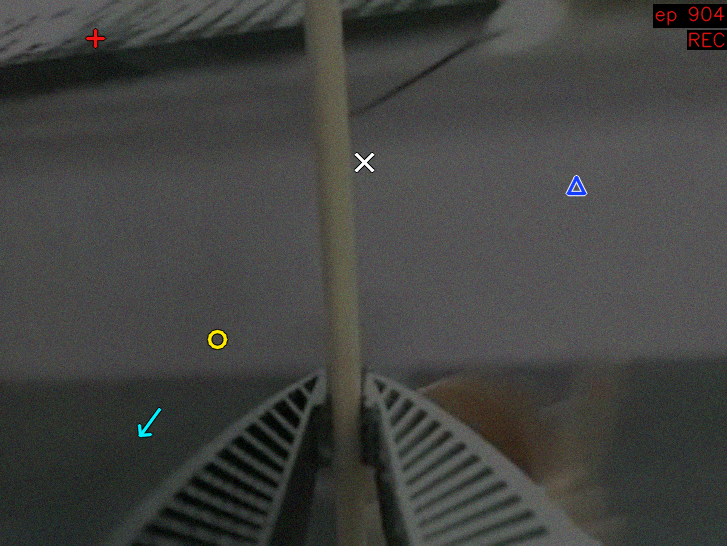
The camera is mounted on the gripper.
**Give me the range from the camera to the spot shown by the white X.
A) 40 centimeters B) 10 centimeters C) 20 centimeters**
A

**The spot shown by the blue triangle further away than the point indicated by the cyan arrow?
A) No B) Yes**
A

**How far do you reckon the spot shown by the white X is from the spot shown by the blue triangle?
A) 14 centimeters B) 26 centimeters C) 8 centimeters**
A

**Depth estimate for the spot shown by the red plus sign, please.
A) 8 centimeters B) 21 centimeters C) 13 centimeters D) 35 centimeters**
D

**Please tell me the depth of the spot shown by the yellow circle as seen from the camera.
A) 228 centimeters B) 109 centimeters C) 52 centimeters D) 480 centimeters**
C

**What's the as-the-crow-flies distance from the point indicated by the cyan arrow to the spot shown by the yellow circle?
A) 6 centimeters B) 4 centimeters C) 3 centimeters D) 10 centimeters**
D

